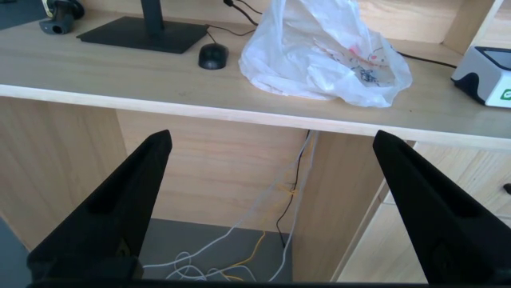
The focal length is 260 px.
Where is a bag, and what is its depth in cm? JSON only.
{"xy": [314, 56], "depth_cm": 34.7}
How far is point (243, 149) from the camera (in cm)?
95.5
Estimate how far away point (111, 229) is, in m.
0.075
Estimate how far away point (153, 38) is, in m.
0.551
